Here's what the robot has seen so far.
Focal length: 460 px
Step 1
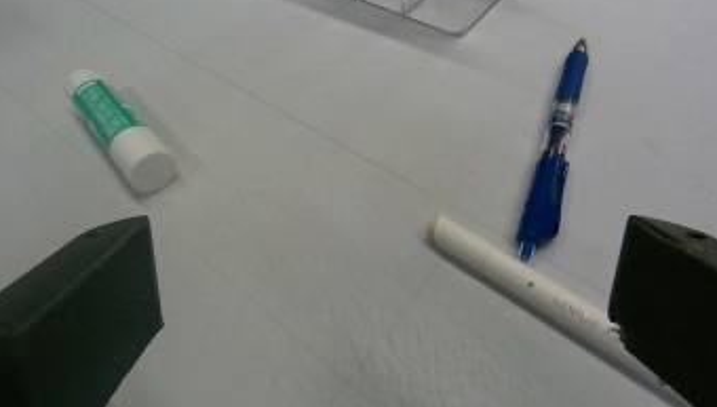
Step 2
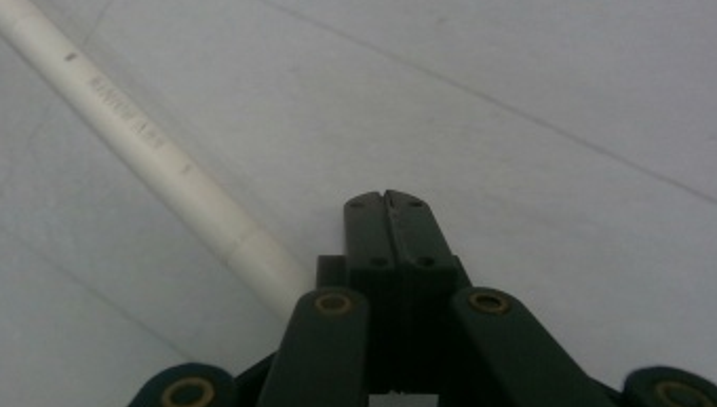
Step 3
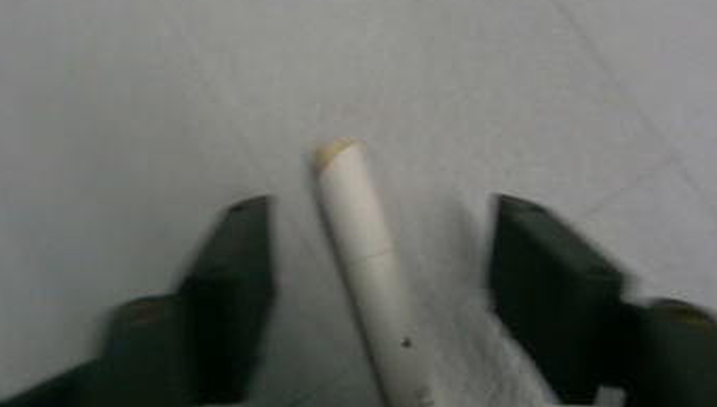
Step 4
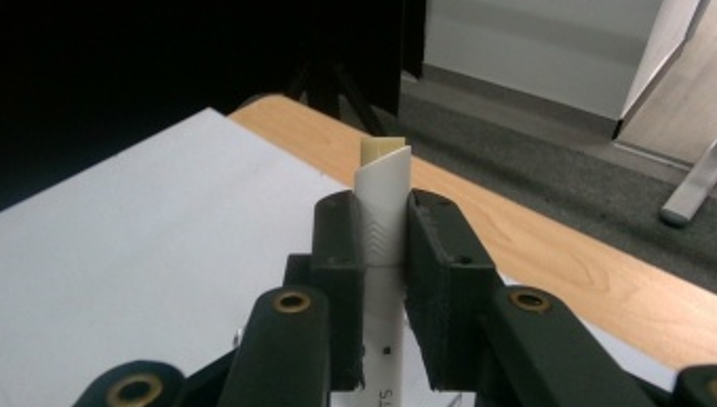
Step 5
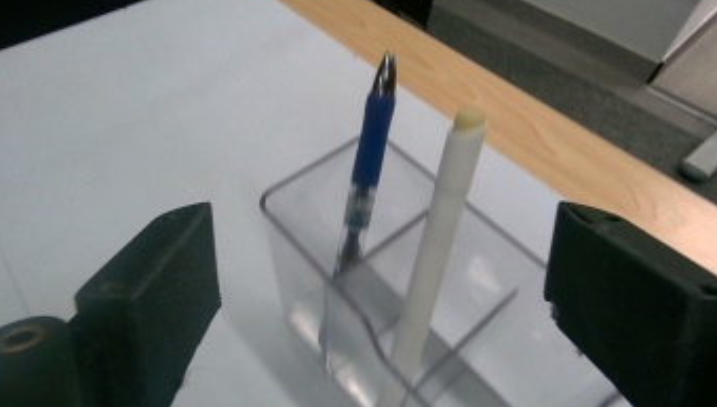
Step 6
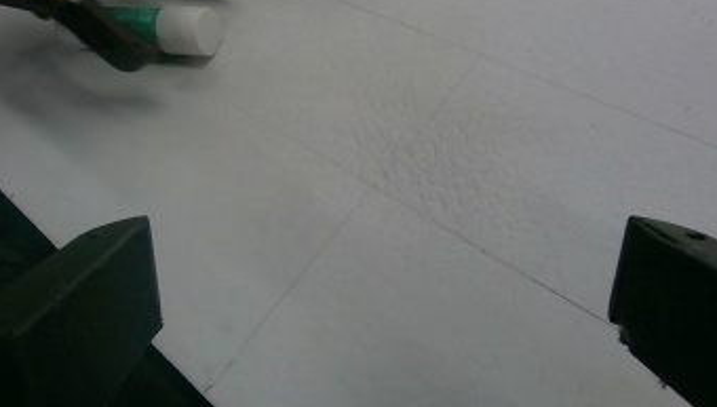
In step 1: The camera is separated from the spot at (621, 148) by 9.1 inches.
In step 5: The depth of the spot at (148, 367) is 2.5 inches.
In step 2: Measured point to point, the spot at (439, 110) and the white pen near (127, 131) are 3.4 inches apart.
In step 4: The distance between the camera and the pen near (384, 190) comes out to 3.7 inches.
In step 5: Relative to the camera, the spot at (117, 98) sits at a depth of 13.9 inches.
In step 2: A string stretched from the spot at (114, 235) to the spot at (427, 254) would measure 3.6 inches.
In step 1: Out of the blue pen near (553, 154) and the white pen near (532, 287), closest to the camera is the white pen.
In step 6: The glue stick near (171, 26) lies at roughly 9.6 inches from the camera.
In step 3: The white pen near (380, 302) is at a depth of 4.4 inches.
